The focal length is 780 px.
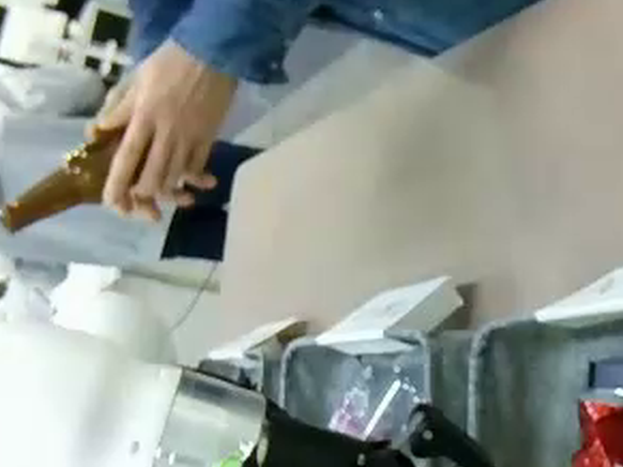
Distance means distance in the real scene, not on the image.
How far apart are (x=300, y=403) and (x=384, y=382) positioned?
3.94 inches

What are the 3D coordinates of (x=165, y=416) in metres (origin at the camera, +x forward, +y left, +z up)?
(0.400, 0.078, -0.095)

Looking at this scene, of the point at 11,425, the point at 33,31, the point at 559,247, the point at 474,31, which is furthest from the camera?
the point at 33,31

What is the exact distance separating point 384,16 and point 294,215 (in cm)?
38.4

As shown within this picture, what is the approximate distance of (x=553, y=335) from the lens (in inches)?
22.97

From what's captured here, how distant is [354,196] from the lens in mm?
1001

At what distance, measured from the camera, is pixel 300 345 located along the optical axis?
0.845m

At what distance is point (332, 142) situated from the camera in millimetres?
1088

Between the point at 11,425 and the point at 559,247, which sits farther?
the point at 559,247

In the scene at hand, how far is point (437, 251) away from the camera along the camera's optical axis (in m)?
0.818

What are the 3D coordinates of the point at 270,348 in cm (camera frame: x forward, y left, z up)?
(104.8, 5.7, -15.3)

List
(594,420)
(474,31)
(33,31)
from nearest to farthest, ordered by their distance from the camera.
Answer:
(594,420) < (474,31) < (33,31)

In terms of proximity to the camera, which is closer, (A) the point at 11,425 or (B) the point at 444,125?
(A) the point at 11,425

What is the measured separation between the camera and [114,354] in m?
0.411

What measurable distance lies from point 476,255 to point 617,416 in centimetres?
27.2

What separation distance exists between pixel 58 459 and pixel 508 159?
514mm

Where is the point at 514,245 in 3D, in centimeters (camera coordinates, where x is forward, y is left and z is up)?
(70.8, -18.8, -1.0)

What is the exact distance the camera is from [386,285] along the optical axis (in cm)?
89.2

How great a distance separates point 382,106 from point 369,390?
1.183 feet

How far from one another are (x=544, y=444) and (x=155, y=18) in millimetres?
628

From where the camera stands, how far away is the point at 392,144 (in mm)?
938

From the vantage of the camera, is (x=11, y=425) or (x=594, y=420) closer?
(x=11, y=425)

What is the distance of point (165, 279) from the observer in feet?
11.600
